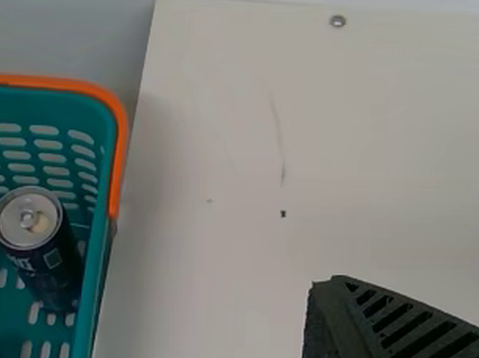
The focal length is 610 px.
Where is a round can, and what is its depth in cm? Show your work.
Location: (32, 227)
Opposite edges: (14, 267), (70, 233)
Apparent span = sqrt((70 - 14)^2 + (267 - 233)^2) = 66 px
Real span: about 5.1 cm
Distance = focal length * real span / apparent span = 610 * 5.1 / 66 = 47.1 cm
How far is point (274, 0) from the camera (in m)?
0.57
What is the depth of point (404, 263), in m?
0.45
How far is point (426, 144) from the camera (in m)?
0.50
